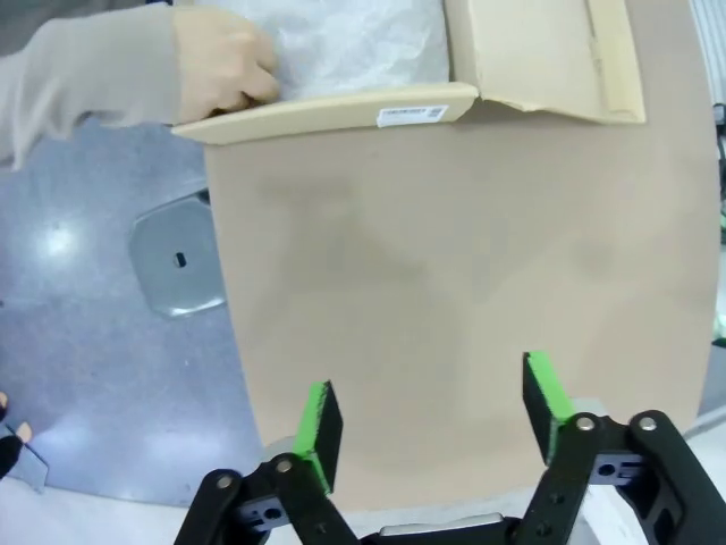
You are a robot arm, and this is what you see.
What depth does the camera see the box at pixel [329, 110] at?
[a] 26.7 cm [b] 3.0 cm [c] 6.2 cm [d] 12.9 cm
a
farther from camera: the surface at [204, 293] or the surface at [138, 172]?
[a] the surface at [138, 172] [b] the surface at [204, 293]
a
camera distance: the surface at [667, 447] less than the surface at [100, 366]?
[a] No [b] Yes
b
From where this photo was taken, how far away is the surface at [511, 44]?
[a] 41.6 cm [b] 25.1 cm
b
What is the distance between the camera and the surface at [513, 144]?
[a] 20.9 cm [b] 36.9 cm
b
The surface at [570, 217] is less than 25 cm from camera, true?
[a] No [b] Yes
a
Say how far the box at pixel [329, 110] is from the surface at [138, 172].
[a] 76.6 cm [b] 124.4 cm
b
